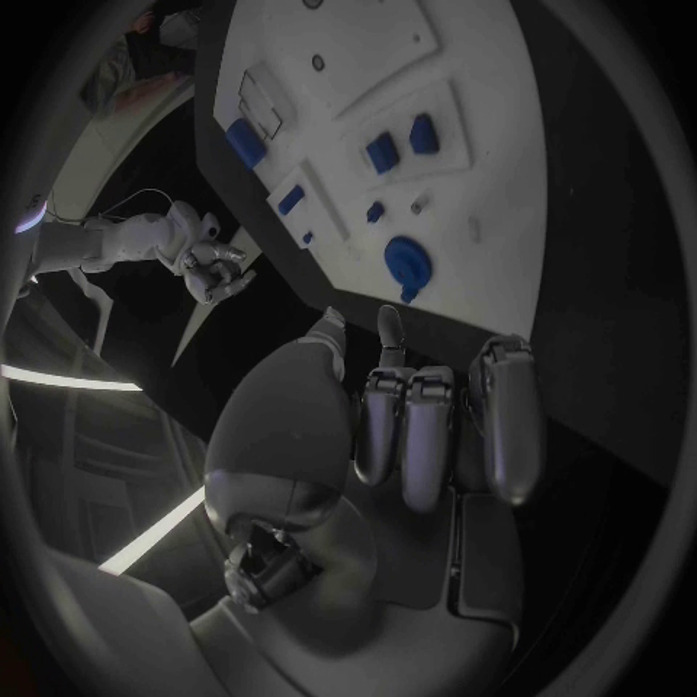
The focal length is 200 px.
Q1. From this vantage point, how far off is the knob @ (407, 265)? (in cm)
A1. That's 20.9cm.

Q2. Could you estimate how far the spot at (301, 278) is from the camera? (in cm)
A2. 59.0cm.

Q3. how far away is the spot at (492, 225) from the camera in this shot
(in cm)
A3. 12.1cm or so.

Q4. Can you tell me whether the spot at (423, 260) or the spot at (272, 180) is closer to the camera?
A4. The spot at (423, 260) is nearer.

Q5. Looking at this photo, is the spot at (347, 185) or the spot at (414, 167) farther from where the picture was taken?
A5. I think the spot at (347, 185).

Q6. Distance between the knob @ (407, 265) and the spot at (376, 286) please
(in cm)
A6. Best guess: 12.7cm.

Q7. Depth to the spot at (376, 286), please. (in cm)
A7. Roughly 33.4cm from the viewpoint.

